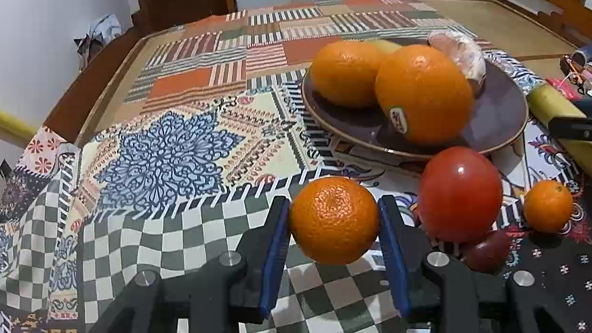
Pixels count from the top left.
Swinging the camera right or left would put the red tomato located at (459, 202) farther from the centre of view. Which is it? Left
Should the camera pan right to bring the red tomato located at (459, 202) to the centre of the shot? Yes
